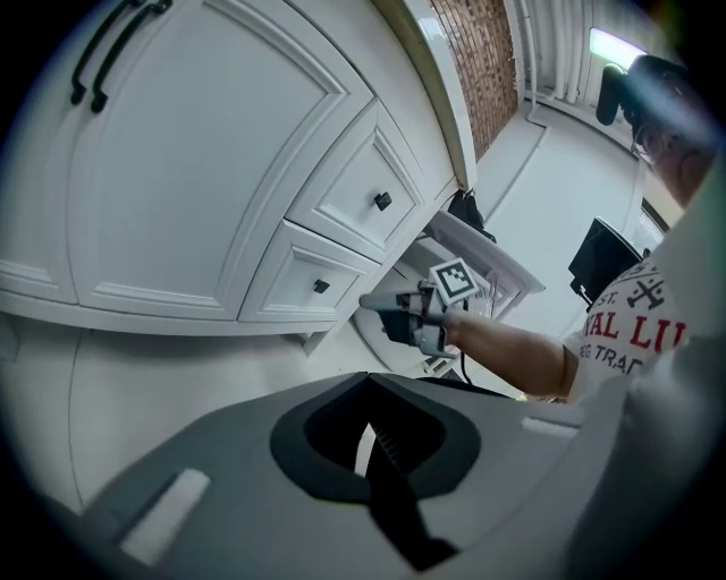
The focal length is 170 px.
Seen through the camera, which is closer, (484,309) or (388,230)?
(388,230)

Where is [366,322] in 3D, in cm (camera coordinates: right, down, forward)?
(0.6, 20.0, 96.7)

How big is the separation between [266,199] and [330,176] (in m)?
0.101

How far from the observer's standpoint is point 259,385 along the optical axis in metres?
0.406

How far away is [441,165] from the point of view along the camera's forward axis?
0.342 meters

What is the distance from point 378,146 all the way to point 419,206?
0.203 meters

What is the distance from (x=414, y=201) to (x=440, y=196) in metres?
0.109

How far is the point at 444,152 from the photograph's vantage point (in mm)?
315

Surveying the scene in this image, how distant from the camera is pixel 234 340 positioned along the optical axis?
451 mm

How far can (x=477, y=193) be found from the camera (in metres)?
1.179

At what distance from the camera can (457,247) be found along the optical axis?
92.1cm

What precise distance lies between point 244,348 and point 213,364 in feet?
0.370

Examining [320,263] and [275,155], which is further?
[320,263]

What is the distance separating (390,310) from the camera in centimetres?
27.4

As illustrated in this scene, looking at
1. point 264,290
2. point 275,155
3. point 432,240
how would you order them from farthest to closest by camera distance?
point 432,240
point 264,290
point 275,155

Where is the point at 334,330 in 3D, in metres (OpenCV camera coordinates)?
(-0.110, 0.148, 0.575)

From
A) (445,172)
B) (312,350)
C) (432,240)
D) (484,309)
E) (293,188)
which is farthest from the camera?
(432,240)

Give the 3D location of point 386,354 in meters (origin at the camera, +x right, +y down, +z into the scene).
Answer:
(0.109, 0.358, 0.880)

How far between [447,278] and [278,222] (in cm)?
27.1

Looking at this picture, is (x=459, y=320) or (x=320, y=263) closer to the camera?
(x=459, y=320)

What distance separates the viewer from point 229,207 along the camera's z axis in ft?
0.571

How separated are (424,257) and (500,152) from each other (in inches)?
49.80

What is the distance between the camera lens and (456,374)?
109.9 cm
